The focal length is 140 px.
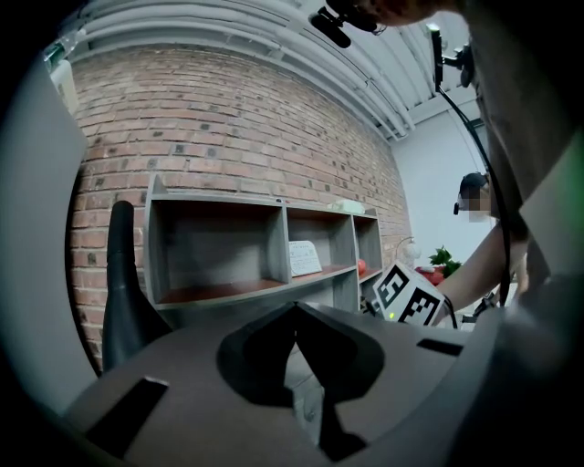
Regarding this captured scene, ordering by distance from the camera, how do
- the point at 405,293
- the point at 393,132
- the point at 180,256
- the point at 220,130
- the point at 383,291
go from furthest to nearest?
the point at 393,132 → the point at 220,130 → the point at 180,256 → the point at 383,291 → the point at 405,293

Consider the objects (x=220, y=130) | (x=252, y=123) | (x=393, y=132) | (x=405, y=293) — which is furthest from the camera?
(x=393, y=132)

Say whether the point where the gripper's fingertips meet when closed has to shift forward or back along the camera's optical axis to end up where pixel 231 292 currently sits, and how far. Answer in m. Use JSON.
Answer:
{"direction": "forward", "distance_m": 0.185}

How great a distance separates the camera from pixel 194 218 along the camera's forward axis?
1.177ft

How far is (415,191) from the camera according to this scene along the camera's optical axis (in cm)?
148.2

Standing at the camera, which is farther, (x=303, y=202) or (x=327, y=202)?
(x=327, y=202)

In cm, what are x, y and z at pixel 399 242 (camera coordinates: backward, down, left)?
(-119.8, 8.1, -111.3)

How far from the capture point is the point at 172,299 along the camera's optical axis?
0.225 meters

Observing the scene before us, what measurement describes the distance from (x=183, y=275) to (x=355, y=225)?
32.53 inches

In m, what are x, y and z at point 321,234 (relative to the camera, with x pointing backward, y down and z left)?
(-0.607, 0.003, -0.139)

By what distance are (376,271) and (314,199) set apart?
46.9 cm

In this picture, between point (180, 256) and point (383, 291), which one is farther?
point (180, 256)

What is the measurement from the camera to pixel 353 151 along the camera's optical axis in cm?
91.6

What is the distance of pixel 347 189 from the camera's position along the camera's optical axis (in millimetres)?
784

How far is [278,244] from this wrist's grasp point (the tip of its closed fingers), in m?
0.277

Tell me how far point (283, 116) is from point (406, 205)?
6.304ft

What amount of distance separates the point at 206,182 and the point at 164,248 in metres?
0.241

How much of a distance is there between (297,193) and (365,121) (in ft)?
5.387

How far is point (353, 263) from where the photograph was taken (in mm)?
516

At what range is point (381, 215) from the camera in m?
1.011

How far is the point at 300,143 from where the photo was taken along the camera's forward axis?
0.631 meters

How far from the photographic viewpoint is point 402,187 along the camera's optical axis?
1593 mm

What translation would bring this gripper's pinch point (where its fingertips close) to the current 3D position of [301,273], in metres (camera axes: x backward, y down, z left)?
(-0.320, 0.071, -0.027)

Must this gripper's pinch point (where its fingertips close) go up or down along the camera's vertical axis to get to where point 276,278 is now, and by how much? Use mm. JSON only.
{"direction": "down", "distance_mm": 81}

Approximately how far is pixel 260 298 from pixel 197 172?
47.0 centimetres

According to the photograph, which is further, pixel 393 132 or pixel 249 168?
pixel 393 132

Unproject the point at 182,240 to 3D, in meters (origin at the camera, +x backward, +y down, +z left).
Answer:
(-0.334, 0.017, 0.308)
